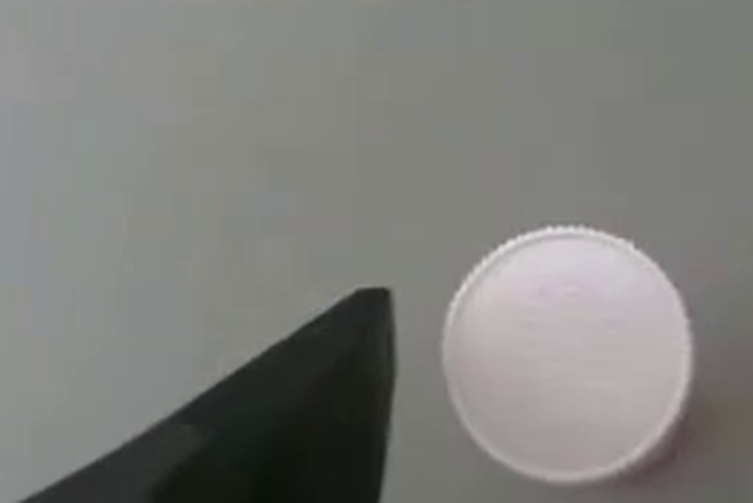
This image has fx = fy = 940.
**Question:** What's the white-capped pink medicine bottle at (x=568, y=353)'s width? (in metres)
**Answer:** 0.026 metres

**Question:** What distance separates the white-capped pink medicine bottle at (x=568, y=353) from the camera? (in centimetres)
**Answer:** 9.7 centimetres

